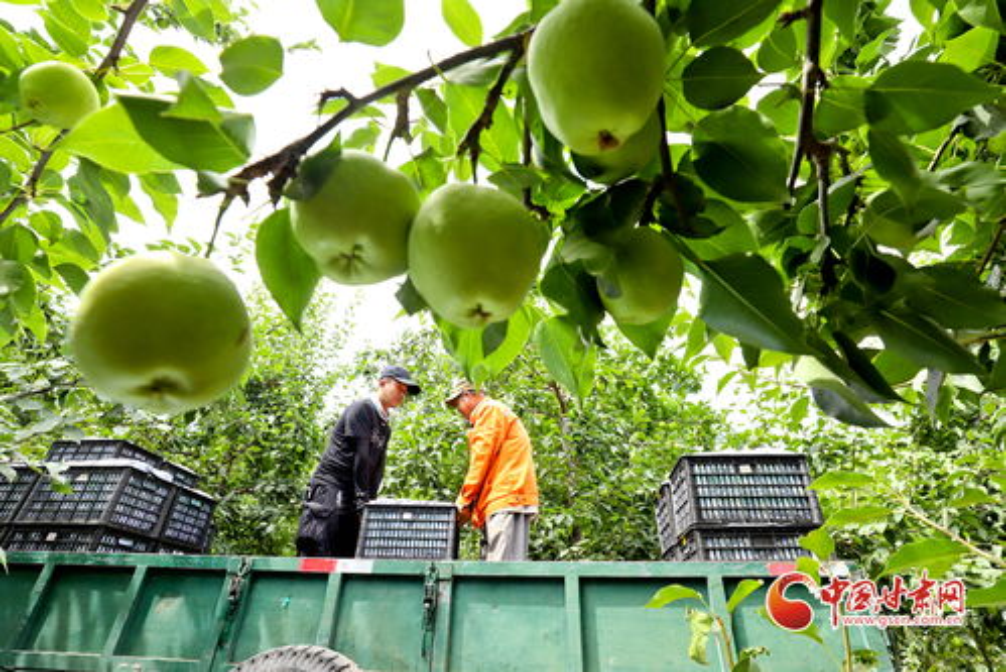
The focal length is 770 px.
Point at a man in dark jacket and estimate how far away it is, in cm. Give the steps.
Location: (351, 469)
Edges: (313, 553), (396, 366)
Apparent size = sqrt((396 - 313)^2 + (553 - 366)^2) = 205 px
Physical size: about 104.6 cm
Depth = focal length * physical size / apparent size = 770 * 104.6 / 205 = 392.9 cm
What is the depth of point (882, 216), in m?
1.199
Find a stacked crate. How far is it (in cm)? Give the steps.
Location: (736, 507)
Edges: (658, 515), (815, 497)
Apparent size = sqrt((815 - 658)^2 + (515 - 497)^2) = 158 px
Physical size: about 65.4 cm
Depth = focal length * physical size / apparent size = 770 * 65.4 / 158 = 318.7 cm
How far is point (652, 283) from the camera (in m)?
1.112
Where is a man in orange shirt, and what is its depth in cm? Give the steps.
Location: (496, 475)
Edges: (470, 384), (511, 560)
Apparent size = sqrt((511 - 470)^2 + (560 - 384)^2) = 181 px
Physical size: about 87.0 cm
Depth = focal length * physical size / apparent size = 770 * 87.0 / 181 = 370.1 cm
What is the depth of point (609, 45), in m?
0.992
